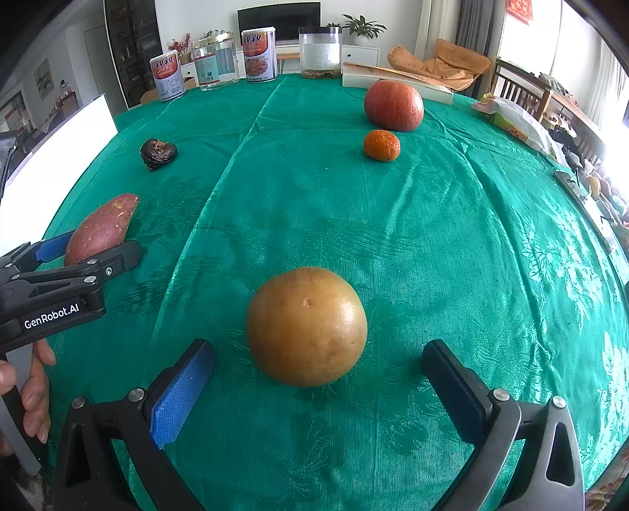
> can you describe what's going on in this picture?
A round, tan-brown fruit or vegetable sits in front of a black gripper, with a few other pieces of produce spread around the table. A hand is holding another gripper on the left. Behind them are some cans, glass jars and a bright room with furniture.
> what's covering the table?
a shiny green patterned tablecloth
> Which is nearest the camera out of the spot at (x=266, y=277) and the big red-orange fruit at pixel (x=393, y=105)?
The spot at (x=266, y=277).
> Could you check if the brown round fruit at pixel (x=307, y=326) is closer to the camera than 6.6 in? Return a boolean.
True
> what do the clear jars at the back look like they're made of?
glass or clear plastic
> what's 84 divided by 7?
12
